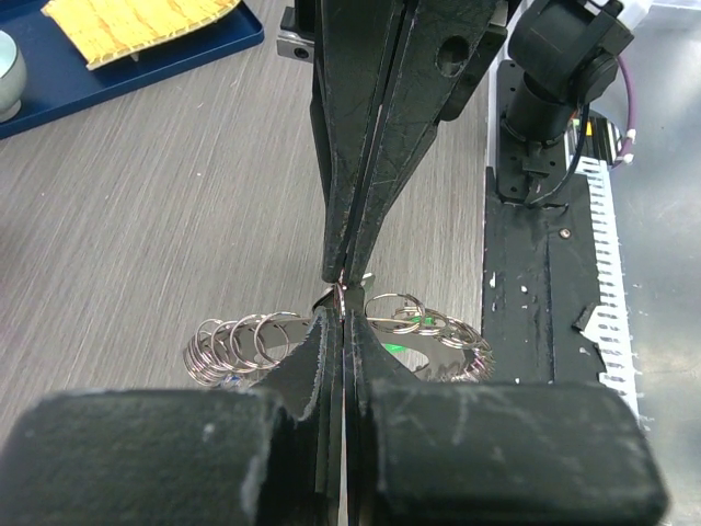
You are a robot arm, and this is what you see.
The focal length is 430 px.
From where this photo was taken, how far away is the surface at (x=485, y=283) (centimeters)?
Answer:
~38.7 cm
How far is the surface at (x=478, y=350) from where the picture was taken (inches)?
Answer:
~7.0 in
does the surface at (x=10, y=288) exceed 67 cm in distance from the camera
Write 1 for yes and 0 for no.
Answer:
0
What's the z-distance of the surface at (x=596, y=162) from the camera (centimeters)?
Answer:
~45.2 cm
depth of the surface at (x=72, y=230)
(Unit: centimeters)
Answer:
~40.1 cm
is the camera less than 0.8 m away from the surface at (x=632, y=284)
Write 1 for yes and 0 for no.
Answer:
1
